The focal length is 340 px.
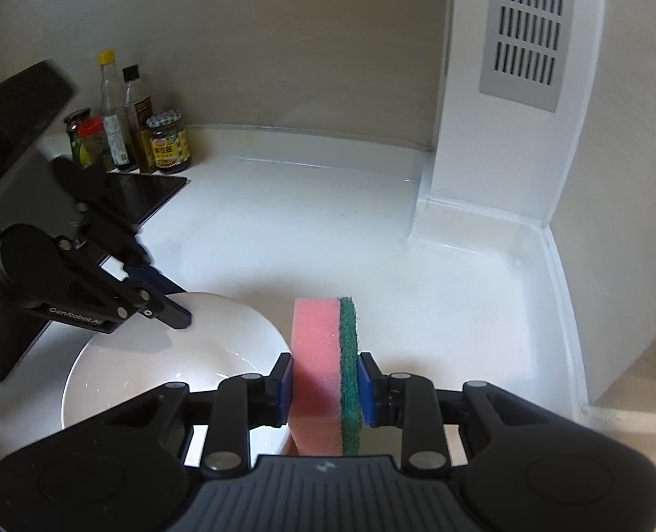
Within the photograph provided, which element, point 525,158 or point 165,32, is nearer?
point 525,158

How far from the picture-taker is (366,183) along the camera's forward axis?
1.664ft

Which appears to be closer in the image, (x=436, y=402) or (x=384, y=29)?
(x=436, y=402)

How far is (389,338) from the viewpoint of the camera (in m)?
0.301

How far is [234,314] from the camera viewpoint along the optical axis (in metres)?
0.248

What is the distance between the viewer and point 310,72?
1.497 ft

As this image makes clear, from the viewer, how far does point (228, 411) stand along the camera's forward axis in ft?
0.243

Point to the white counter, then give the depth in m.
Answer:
(316, 218), 0.438 m

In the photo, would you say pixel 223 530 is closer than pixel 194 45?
Yes

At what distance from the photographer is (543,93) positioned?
257 mm

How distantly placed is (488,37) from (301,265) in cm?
30.1

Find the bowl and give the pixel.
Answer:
(157, 357)

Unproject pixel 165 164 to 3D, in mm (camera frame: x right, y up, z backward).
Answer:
(-275, 174, -531)

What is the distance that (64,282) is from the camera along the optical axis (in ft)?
0.511

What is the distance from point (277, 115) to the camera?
0.516 metres

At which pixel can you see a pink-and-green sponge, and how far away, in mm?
[323,372], 132 mm

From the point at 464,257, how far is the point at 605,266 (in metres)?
0.191

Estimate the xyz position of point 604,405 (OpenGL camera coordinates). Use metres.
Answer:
(0.191, -0.094, -0.169)

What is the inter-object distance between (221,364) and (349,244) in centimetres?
20.8

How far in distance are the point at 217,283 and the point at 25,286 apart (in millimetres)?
226
